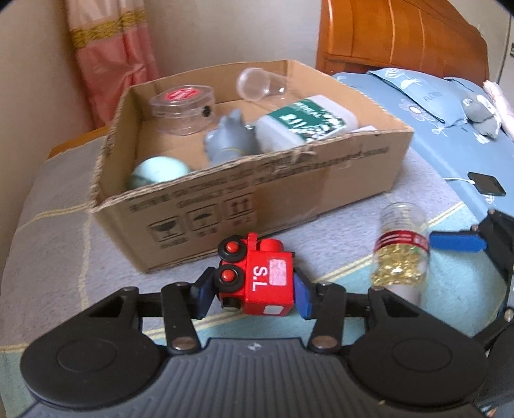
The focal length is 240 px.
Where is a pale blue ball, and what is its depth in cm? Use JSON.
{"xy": [161, 168], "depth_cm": 18.5}
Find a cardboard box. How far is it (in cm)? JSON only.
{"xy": [161, 225], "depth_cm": 13.5}
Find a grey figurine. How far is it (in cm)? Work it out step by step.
Location: (231, 141)
Endpoints: (204, 143), (254, 129)
Apparent span = √((254 − 204)² + (143 − 129)²) = 52 px
True span ≈ 4.2 cm
Depth = focal length × true span / apparent span = 240 × 4.2 / 52 = 19.4 cm
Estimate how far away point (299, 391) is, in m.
0.04
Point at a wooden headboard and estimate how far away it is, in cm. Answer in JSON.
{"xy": [363, 35], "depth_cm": 70.9}
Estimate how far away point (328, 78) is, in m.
0.25
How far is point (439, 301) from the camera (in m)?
0.15
